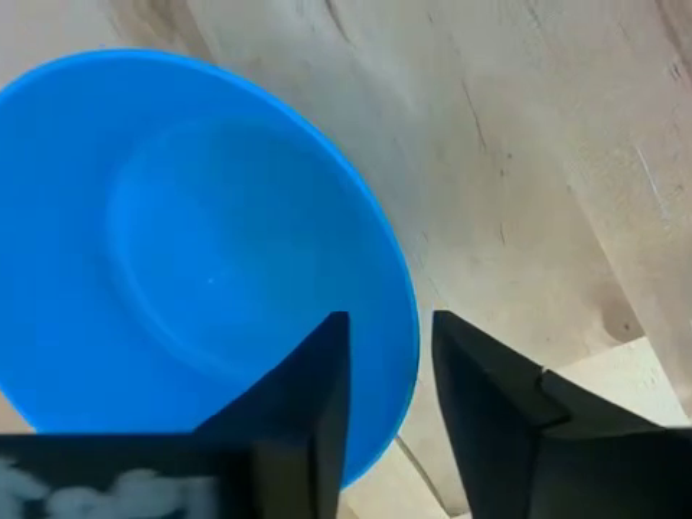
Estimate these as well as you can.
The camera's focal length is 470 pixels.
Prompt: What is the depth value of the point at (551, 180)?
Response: Around 5.0in

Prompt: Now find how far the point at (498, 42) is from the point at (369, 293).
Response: Around 3.0in

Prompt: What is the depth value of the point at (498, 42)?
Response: Around 4.6in

